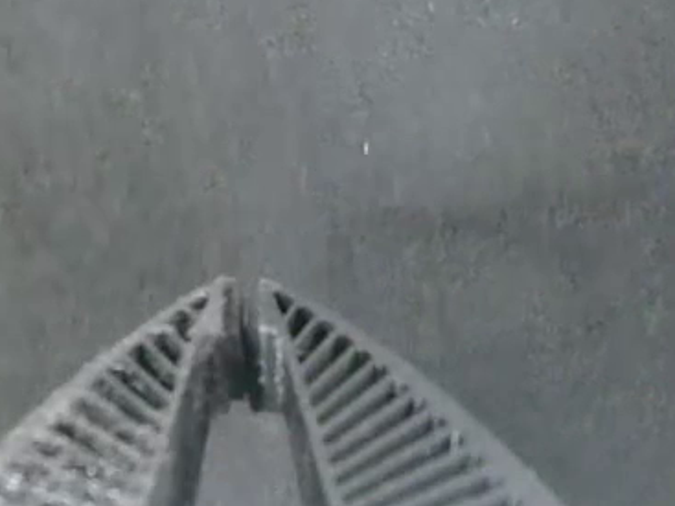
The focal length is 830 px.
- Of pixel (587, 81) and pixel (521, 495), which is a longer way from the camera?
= pixel (587, 81)
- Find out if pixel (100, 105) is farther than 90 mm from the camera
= yep
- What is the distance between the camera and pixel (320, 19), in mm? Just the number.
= 173
